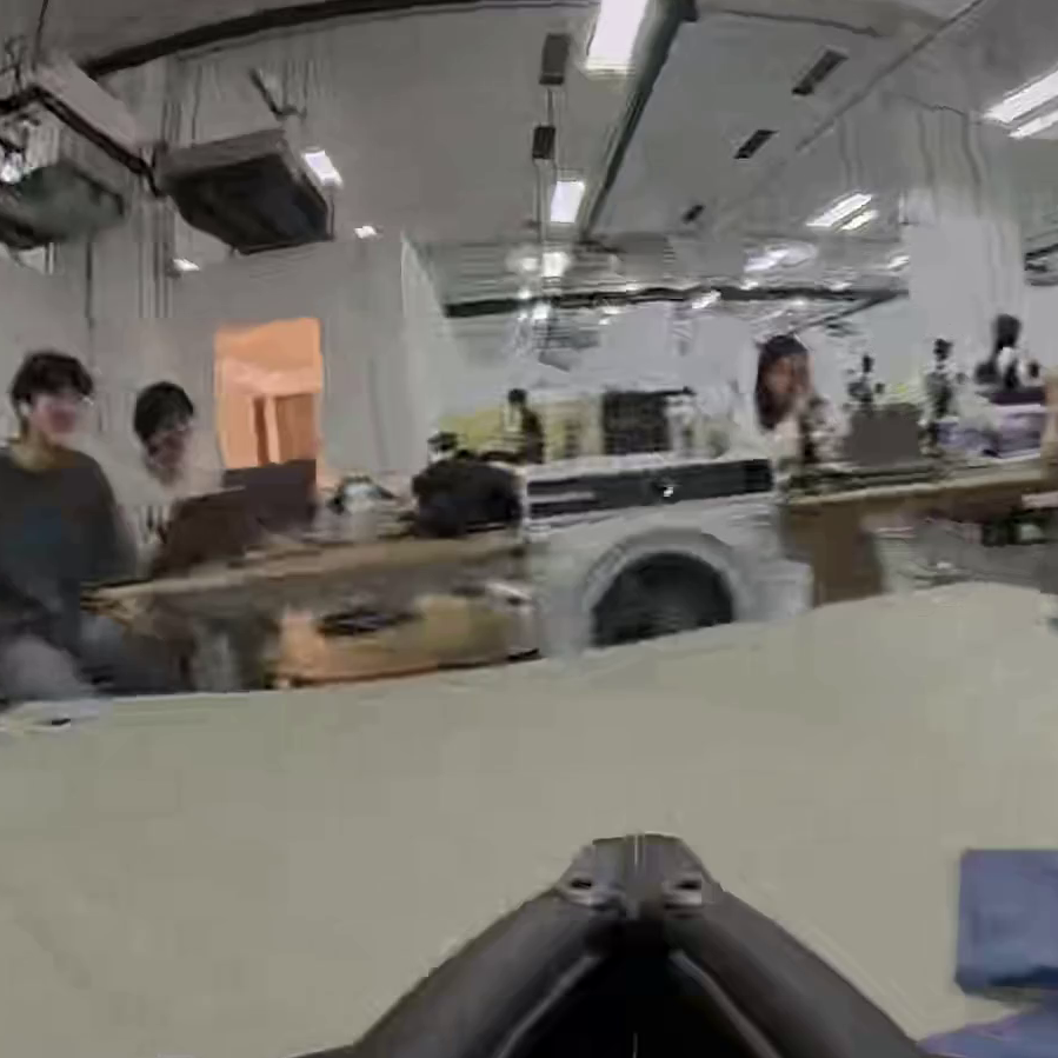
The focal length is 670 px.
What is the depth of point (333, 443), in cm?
589.4
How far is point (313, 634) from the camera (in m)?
1.905
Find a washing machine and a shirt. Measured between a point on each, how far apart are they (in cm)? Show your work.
Washing machine: pixel (645, 546), depth ≈ 150.3 cm
Shirt: pixel (41, 534), depth ≈ 126.0 cm
Difference across the image ≈ 150.5 cm
Depth difference = 150.3 - 126.0 = 24.3 cm
Straight-line distance = √(difference across the image² + depth difference²) = √(150.5² + 24.3²) = 152.4 cm
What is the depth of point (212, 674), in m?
1.538
